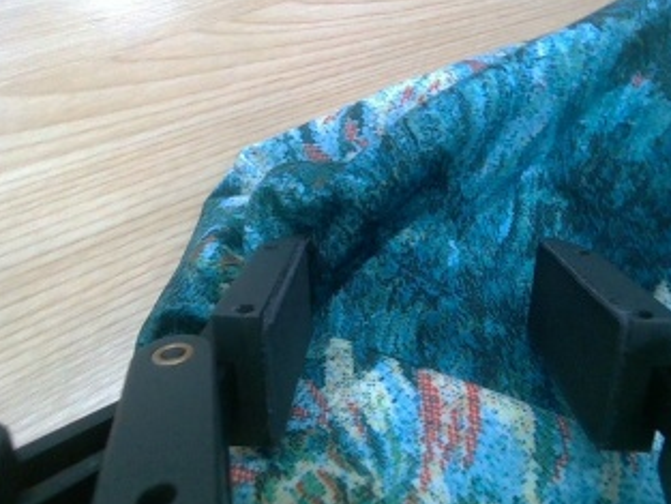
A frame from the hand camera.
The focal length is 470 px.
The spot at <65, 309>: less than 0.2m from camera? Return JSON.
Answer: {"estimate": true}
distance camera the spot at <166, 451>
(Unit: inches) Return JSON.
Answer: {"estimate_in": 2.1}
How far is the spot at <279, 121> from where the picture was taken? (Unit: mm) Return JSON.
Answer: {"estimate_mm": 138}
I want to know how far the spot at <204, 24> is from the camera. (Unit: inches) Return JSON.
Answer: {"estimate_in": 6.1}
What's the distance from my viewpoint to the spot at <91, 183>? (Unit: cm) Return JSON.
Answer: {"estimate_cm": 12.5}
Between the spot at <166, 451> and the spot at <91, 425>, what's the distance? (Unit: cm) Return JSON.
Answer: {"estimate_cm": 2.4}
